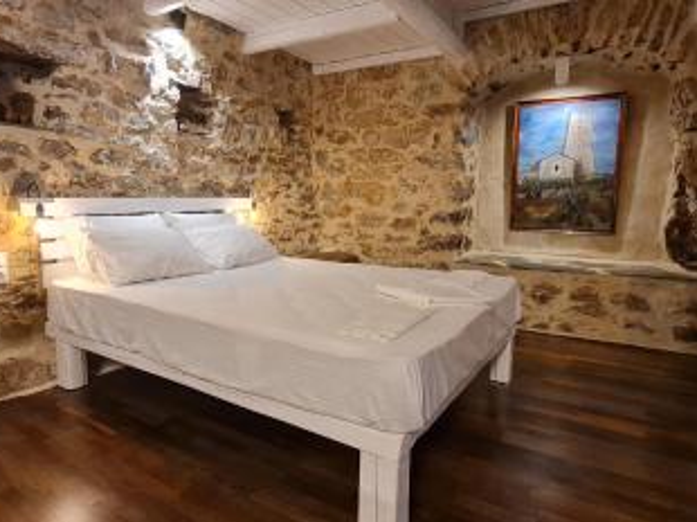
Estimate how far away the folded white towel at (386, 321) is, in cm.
167.4
